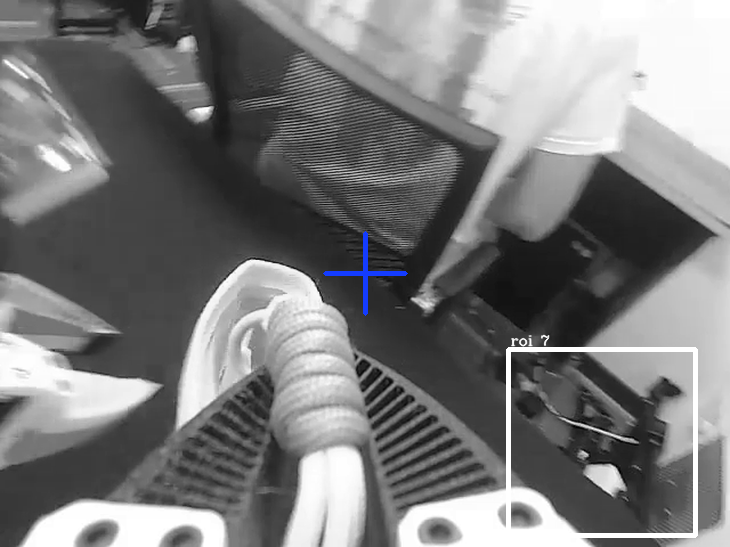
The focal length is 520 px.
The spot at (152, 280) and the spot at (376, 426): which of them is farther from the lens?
spot at (152, 280)
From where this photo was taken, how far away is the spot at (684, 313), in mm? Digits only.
1481
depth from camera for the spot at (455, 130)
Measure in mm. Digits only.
526
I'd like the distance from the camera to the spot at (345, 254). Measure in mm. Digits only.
551
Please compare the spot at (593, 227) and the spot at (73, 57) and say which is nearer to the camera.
spot at (73, 57)
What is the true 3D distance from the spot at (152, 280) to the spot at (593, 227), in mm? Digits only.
1273
